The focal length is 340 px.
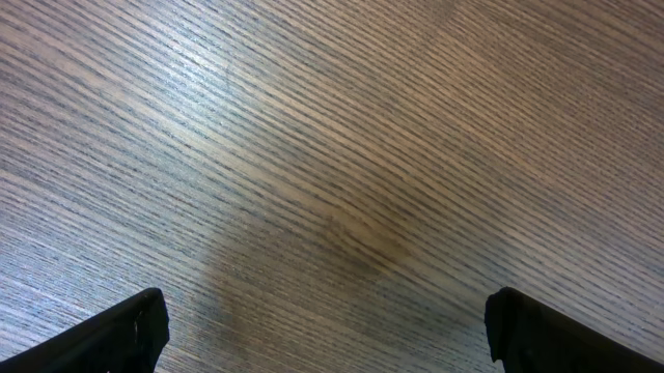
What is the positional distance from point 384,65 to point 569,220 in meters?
0.09

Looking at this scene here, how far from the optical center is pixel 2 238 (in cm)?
11.3

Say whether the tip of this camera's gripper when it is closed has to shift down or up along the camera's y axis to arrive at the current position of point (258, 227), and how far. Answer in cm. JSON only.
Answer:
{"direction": "up", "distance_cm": 1.9}

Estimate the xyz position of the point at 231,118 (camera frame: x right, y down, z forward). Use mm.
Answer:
(-36, -24, 119)

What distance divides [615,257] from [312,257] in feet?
0.39

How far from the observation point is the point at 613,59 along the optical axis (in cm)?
13.0

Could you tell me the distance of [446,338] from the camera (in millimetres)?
126

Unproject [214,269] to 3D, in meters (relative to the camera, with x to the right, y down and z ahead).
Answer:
(-0.042, 0.029, 0.119)

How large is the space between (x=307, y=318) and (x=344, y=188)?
0.162 feet

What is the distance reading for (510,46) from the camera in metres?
0.13

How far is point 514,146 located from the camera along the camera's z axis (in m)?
0.13

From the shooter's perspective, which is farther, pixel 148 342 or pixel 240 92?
pixel 240 92

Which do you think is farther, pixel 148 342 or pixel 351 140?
pixel 351 140

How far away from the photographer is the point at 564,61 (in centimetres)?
12.8

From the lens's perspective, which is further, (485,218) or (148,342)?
(485,218)

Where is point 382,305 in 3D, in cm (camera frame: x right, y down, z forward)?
(1.8, 4.3, 12.4)

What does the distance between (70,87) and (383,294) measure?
0.432 feet

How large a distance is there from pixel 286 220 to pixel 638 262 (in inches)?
5.48

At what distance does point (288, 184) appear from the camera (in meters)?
0.12

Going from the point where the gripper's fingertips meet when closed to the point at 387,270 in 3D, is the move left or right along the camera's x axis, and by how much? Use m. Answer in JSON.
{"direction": "right", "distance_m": 0.021}

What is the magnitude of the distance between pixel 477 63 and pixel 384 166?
0.05 metres

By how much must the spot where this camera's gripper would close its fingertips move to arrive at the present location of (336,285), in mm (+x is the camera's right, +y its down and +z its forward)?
(2, 2, 27)

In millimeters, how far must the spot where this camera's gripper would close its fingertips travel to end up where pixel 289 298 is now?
31

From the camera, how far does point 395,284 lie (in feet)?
0.41

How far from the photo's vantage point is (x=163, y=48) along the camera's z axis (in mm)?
116
